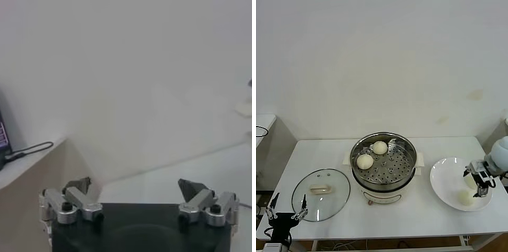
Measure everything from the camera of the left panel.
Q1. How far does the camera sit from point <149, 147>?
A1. Roughly 0.748 m from the viewpoint.

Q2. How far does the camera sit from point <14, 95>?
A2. Roughly 0.776 m from the viewpoint.

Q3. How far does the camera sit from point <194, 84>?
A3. Roughly 0.692 m from the viewpoint.

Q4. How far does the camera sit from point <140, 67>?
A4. Roughly 0.704 m from the viewpoint.

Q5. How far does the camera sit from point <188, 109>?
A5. Roughly 0.710 m from the viewpoint.

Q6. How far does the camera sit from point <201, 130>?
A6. Roughly 0.717 m from the viewpoint.

